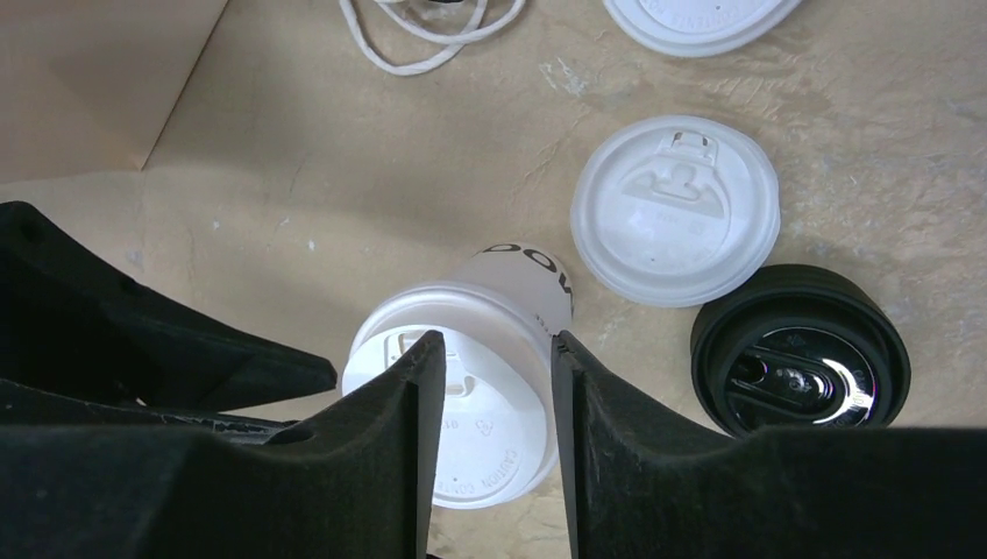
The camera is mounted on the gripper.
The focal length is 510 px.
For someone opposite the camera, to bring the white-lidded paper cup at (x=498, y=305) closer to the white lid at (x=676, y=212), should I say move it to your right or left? Left.
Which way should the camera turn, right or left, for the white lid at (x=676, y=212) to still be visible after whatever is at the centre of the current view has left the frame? Right.
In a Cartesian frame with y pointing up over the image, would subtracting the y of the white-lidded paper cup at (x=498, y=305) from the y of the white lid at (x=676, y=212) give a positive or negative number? Positive.
